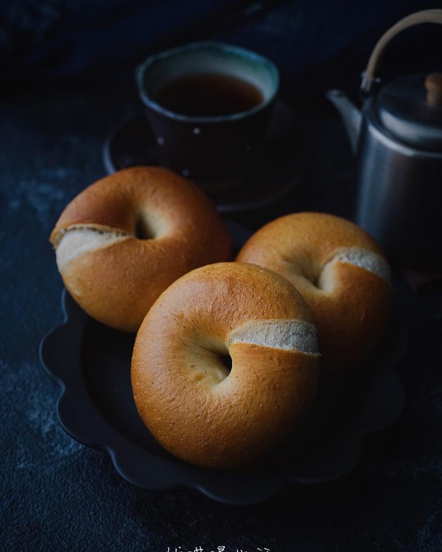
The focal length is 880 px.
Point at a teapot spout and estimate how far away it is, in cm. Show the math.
Pixel: (347, 116)
Opposite edges: (336, 90), (356, 150)
Apparent size = sqrt((356 - 336)**2 + (150 - 90)**2) = 63 px
True size ~ 4.3 cm
Distance = focal length * true size / apparent size = 880 * 4.3 / 63 = 60.1 cm
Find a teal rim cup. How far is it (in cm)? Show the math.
Pixel: (209, 130)
Opposite edges: (196, 42), (219, 179)
Apparent size = sqrt((219 - 196)**2 + (179 - 42)**2) = 139 px
True size ~ 9.5 cm
Distance = focal length * true size / apparent size = 880 * 9.5 / 139 = 60.1 cm
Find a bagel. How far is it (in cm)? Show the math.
Pixel: (200, 372)
Opposite edges: (189, 461), (260, 267)
Apparent size = sqrt((260 - 189)**2 + (461 - 267)**2) = 207 px
True size ~ 10.6 cm
Distance = focal length * true size / apparent size = 880 * 10.6 / 207 = 45.1 cm
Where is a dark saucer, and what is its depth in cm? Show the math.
Pixel: (228, 192)
Opposite edges: (103, 150), (303, 169)
Apparent size = sqrt((303 - 103)**2 + (169 - 150)**2) = 201 px
True size ~ 14.5 cm
Distance = focal length * true size / apparent size = 880 * 14.5 / 201 = 63.5 cm
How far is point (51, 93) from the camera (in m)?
0.73
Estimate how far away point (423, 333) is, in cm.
54.8
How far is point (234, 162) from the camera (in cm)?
60.2
